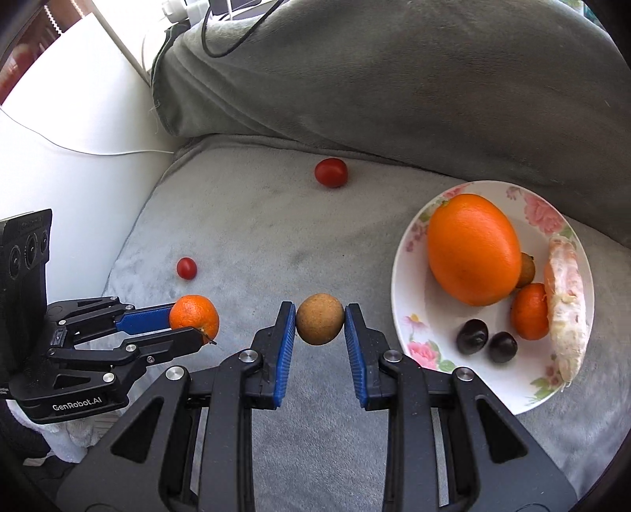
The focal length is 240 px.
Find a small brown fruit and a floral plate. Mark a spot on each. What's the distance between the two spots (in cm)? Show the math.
Small brown fruit: pixel (319, 319), depth ≈ 11.1 cm
Floral plate: pixel (412, 315), depth ≈ 14.7 cm
Gap across the image ≈ 6.2 cm
Depth gap = 14.7 - 11.1 = 3.6 cm
Distance = sqrt(gap across the image^2 + depth gap^2) = sqrt(6.2^2 + 3.6^2) = 7.2 cm
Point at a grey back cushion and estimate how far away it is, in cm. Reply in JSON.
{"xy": [394, 79], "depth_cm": 13.5}
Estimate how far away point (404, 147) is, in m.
0.206
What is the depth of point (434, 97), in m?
0.137
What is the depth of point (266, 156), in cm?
29.9
